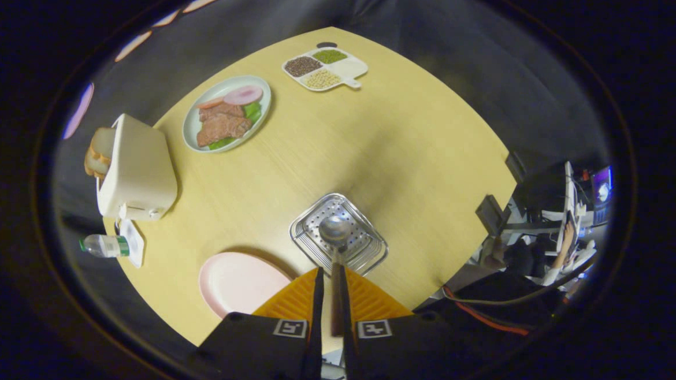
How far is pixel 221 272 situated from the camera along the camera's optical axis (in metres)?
0.254

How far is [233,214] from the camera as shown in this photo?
285 millimetres

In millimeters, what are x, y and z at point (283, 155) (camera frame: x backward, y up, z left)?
(-308, 68, 91)

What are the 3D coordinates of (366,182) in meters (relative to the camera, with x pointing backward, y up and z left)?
(-0.306, 0.015, -0.046)

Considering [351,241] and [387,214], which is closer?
[351,241]

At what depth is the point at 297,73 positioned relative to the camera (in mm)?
323

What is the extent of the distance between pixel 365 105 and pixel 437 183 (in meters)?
0.218

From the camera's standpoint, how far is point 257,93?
1.012 feet

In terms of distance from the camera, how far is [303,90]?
33.2 centimetres

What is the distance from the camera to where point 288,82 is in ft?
1.097

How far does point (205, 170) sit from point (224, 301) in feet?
0.942

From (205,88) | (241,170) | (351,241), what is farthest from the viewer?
(205,88)

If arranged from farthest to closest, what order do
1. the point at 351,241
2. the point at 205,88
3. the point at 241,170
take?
the point at 205,88
the point at 241,170
the point at 351,241

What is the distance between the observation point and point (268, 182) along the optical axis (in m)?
0.298

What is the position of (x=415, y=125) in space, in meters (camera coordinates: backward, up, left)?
(-0.331, 0.148, -0.152)

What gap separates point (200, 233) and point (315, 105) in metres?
0.351

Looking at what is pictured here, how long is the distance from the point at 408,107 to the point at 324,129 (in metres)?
0.185

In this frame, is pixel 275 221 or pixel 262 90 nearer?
pixel 275 221

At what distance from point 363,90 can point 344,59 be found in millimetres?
120

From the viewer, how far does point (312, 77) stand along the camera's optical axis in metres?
0.323

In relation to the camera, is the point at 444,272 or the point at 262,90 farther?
the point at 262,90

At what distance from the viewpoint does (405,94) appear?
34.3cm

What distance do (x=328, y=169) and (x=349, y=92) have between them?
7.71 inches
